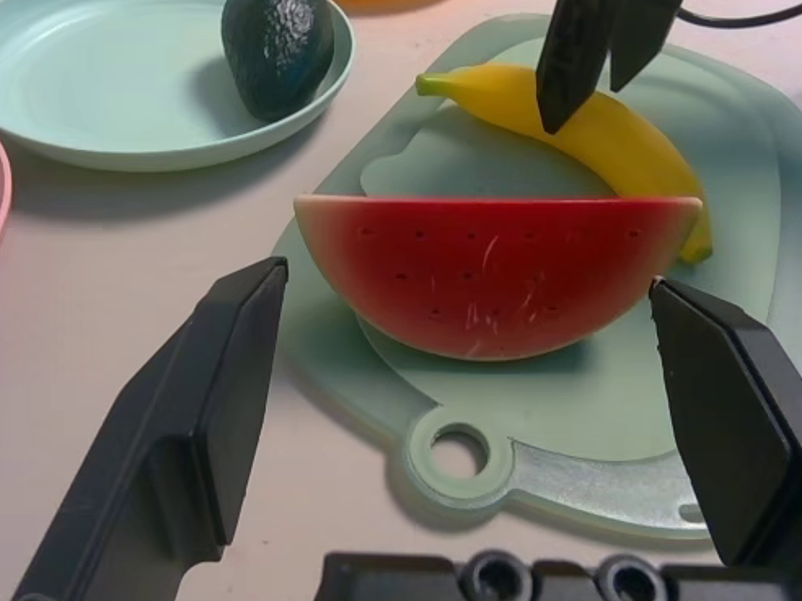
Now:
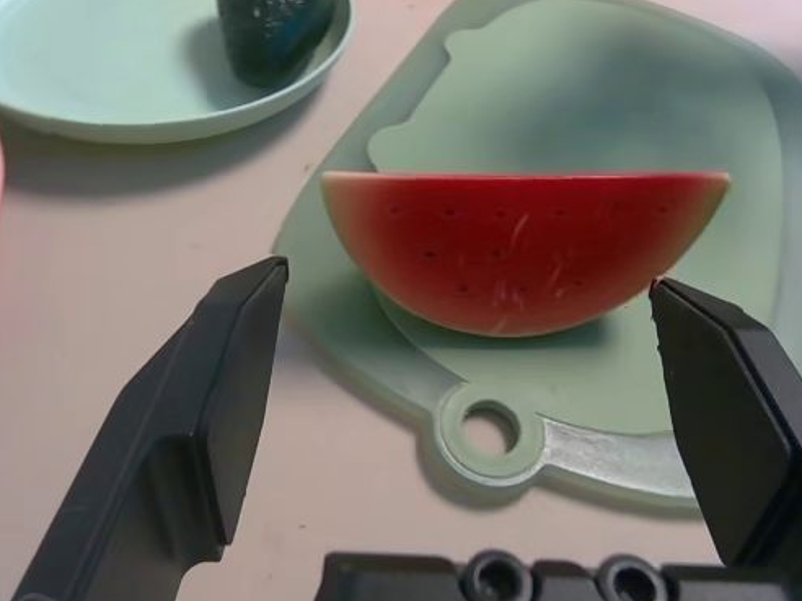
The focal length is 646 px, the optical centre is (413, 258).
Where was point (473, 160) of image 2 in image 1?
[465, 190]
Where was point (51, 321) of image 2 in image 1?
[46, 337]
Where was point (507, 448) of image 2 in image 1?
[476, 471]
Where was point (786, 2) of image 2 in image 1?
[794, 38]
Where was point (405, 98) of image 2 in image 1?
[402, 131]
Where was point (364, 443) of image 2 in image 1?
[335, 462]
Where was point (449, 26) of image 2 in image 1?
[450, 63]
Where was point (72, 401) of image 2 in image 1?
[58, 413]
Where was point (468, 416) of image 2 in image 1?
[439, 438]
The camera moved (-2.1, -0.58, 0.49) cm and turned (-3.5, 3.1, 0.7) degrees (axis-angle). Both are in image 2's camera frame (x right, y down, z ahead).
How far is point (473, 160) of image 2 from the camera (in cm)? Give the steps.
In image 1: (465, 190)
Lens distortion: small
With the camera's turn undone = (465, 190) rotated by (3.5, -3.1, -0.7) degrees = (429, 150)
Parallax in x = 429 - 473 = -44 px
Pixels from centre = 429 - 413 = 16 px
Depth = (focal length × move right - pixels from centre × move ahead) / parallax = (646 × (-2.1) - 16 × 0.49) / (-44) = (-1356.6 - 7.84) / (-44) = -1364.44 / (-44) = 31.0 cm
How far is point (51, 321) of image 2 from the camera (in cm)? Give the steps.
In image 1: (46, 337)
Lens distortion: small
With the camera's turn undone = (46, 337) rotated by (3.5, -3.1, -0.7) degrees = (1, 304)
Parallax in x = 1 - 51 = -50 px
Pixels from centre = 1 - 413 = -412 px
Depth = (focal length × move right - pixels from centre × move ahead) / parallax = (646 × (-2.1) - (-412) × 0.49) / (-50) = (-1356.6 - (-201.88)) / (-50) = -1154.72 / (-50) = 23.1 cm
